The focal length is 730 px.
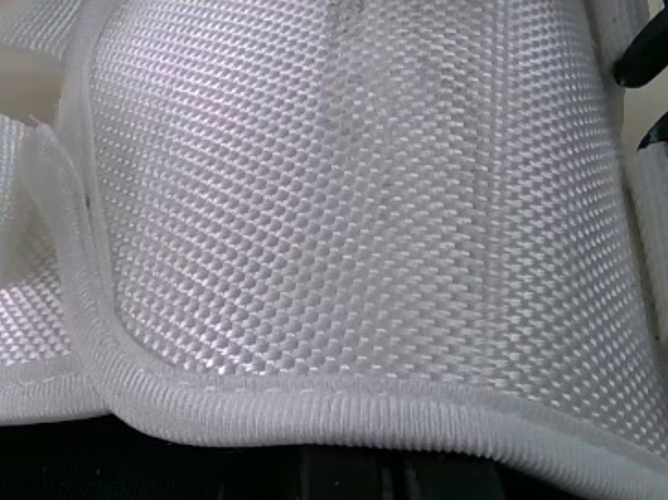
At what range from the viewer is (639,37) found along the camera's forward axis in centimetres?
12.4

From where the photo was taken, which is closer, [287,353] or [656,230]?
[287,353]

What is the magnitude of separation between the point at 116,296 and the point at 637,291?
0.063 m

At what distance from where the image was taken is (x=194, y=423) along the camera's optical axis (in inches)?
2.70

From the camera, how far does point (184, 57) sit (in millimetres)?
100

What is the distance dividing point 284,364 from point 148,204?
3.1 centimetres

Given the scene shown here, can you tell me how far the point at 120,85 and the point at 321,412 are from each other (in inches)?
2.36

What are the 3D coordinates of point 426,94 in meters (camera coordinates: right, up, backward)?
(0.011, 0.018, -0.088)

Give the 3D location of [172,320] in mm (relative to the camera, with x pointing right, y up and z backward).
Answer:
(-18, -8, -78)

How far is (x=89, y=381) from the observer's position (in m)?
0.083

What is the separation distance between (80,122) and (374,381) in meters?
0.060

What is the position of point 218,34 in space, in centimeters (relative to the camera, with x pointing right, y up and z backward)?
(-1.6, 3.0, -10.1)

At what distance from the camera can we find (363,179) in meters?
0.081

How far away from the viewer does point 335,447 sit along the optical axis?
0.064 metres

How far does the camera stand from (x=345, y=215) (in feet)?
0.257

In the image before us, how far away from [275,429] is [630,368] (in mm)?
41

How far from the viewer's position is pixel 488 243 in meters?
0.077

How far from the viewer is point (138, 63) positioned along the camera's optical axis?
0.336 ft

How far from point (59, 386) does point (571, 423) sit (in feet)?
0.194

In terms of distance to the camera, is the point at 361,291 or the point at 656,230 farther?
the point at 656,230
